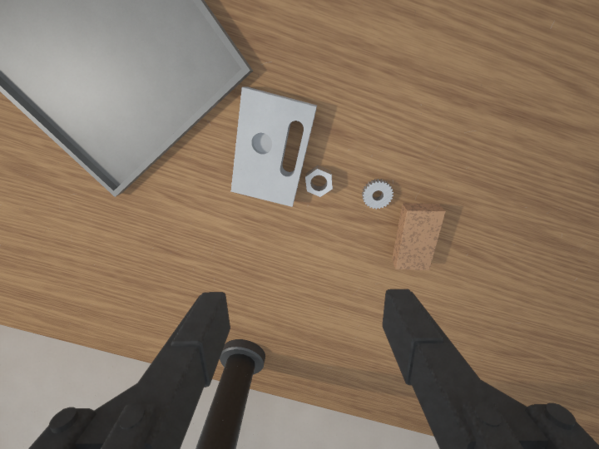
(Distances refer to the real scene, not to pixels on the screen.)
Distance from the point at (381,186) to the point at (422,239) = 8.9 centimeters
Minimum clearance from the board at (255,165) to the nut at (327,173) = 0.7 centimeters
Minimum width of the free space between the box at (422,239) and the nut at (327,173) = 9.6 centimeters
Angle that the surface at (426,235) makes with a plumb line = 90°
